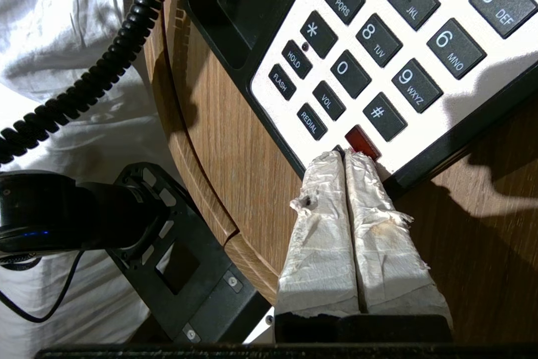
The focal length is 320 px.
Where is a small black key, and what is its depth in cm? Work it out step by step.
Location: (460, 54)
Edge pixels: (439, 30), (472, 67)
Apparent span = sqrt((472 - 439)**2 + (67 - 30)**2) = 50 px
Real span ~ 1.7 cm
Distance = focal length * real span / apparent span = 320 * 1.7 / 50 = 10.9 cm
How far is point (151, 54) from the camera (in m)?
0.250
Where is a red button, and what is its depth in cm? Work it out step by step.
Location: (356, 137)
Edge pixels: (350, 130), (374, 160)
Apparent span = sqrt((374 - 350)**2 + (160 - 130)**2) = 38 px
Real span ~ 1.7 cm
Distance = focal length * real span / apparent span = 320 * 1.7 / 38 = 14.3 cm
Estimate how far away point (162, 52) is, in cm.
24.8
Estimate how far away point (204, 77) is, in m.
0.222
